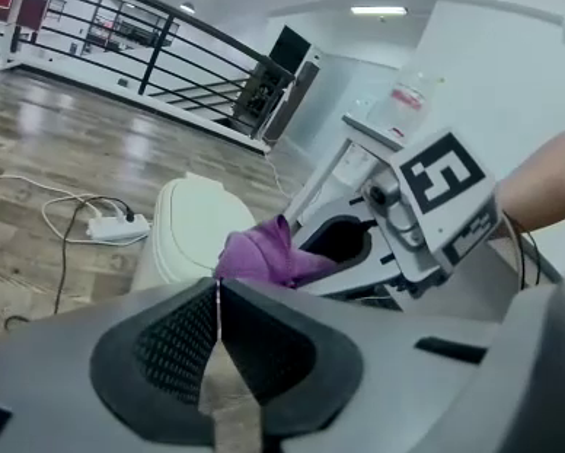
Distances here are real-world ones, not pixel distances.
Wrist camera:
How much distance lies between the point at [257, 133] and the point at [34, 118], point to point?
The estimated distance from the point at [34, 118] to the point at [257, 133] is 227cm.
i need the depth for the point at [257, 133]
Measured from the camera, the point at [257, 133] is 253cm away.
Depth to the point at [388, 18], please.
Measured from the camera, the point at [388, 18] is 264cm away.
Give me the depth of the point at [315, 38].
The photo places the point at [315, 38] at a depth of 395cm.
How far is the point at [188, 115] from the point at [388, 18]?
Going straight from the point at [188, 115] to the point at [388, 18] covers 365cm.
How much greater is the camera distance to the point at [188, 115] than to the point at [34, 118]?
From the camera, the point at [188, 115] is more distant than the point at [34, 118] by 133cm.
